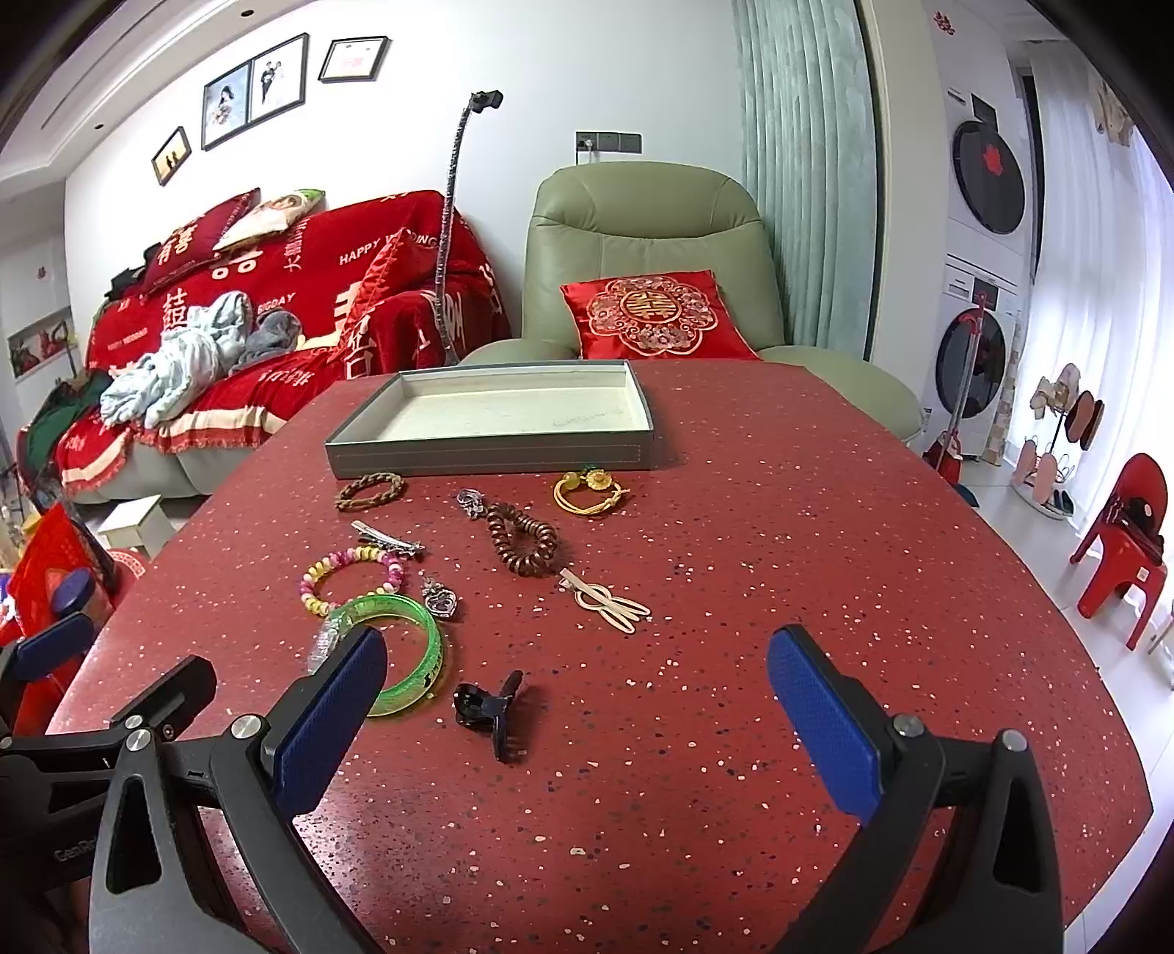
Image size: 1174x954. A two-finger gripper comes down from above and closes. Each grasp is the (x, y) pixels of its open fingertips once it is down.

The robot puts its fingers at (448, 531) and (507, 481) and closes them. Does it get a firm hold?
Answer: No

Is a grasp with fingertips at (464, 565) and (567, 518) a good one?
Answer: Yes

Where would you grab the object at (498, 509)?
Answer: [[480, 558], [557, 527]]

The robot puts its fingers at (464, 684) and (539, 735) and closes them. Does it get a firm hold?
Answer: Yes

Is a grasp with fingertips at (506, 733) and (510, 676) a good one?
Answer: No

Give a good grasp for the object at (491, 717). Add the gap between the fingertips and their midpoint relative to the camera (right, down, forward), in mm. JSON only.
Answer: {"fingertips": [[443, 702], [536, 712]], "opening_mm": 44, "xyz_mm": [-39, 94, 189]}

